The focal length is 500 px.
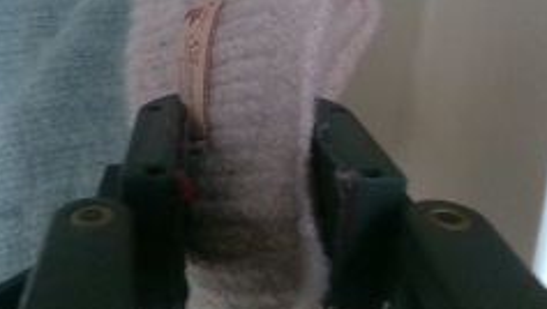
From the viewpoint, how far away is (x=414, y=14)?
15.8cm

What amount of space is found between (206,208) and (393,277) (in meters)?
0.03

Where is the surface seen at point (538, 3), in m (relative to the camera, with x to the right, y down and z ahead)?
(0.076, -0.044, 0.156)

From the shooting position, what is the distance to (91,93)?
12.6 cm

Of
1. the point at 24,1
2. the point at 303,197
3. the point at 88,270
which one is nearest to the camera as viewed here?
the point at 88,270

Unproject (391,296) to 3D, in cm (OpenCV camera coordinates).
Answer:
(1.7, 2.1, 7.9)

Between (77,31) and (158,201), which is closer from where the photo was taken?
(158,201)

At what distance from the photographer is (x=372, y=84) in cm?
16.2

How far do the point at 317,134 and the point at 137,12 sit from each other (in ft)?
0.21

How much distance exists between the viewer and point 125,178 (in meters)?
0.07

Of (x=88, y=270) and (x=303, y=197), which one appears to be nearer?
(x=88, y=270)

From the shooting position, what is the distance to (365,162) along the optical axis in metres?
0.08

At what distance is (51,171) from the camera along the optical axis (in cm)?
12.5

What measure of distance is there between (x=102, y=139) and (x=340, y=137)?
6.4cm

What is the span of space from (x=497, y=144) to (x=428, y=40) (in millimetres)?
37

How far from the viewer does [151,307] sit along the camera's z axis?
0.08 meters

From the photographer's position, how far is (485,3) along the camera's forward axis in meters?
0.16

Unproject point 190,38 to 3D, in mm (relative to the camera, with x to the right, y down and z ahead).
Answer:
(-17, -24, 100)

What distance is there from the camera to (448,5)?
157 millimetres

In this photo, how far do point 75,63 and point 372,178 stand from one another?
90 millimetres

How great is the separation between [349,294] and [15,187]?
0.09 meters

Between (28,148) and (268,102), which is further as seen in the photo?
(28,148)

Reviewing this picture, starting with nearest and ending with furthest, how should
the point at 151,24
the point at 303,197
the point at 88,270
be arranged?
the point at 88,270
the point at 303,197
the point at 151,24
